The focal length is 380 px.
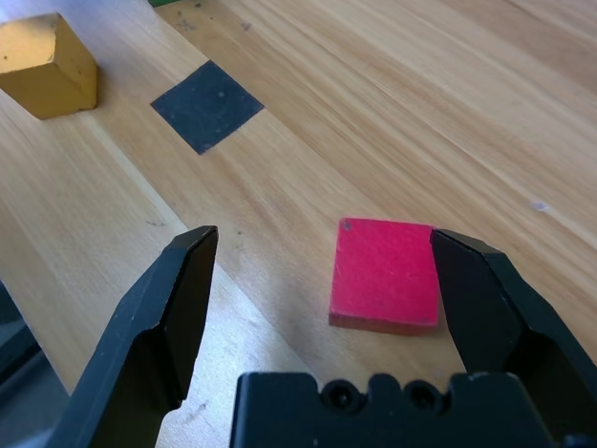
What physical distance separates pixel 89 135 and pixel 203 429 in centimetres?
18.2

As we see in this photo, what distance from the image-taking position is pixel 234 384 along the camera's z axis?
6.61 inches

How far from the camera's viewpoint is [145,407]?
0.08 meters

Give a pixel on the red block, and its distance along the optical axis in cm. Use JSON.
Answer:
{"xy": [386, 285], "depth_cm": 15.7}

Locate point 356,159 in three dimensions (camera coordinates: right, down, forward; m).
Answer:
(0.032, -0.036, 0.208)

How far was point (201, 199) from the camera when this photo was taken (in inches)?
8.10

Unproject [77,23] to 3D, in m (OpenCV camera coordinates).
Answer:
(-0.161, -0.146, 0.268)

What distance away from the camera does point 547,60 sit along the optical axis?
224mm

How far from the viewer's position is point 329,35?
0.805ft

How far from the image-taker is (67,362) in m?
0.18

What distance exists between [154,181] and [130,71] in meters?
0.09

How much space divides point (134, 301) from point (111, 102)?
0.20 meters

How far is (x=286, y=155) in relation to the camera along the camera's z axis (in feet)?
0.70

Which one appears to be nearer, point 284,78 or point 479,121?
point 479,121

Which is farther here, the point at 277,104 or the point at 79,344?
the point at 277,104

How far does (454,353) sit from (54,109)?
0.854 ft

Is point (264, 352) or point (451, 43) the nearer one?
point (264, 352)

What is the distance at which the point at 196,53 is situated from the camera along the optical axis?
0.25m
